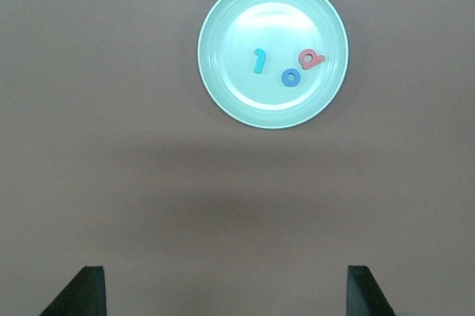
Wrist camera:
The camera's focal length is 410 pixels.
forward gap from fingertips along the tool axis to the green plate	40.4 cm
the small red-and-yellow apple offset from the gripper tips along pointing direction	Not visible
